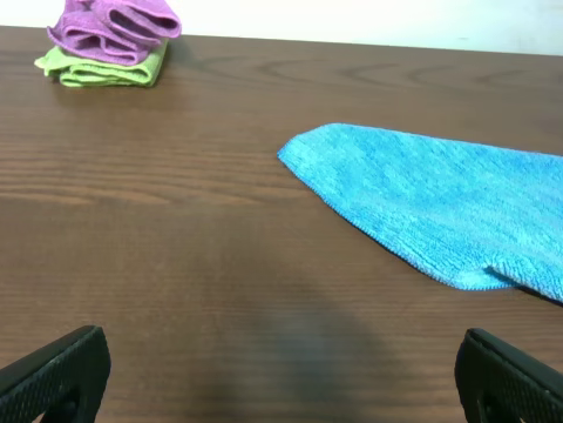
forward distance from the jaw tips along the tool axis to the purple cloth at (142, 19) = 39 cm
the lime-green cloth at (80, 72) relative offset (hand frame) = left 22 cm; up 3 cm; forward 37 cm
gripper-frame in-plane fingertip move to the purple cloth at (142, 19) = left 15 cm; up 8 cm
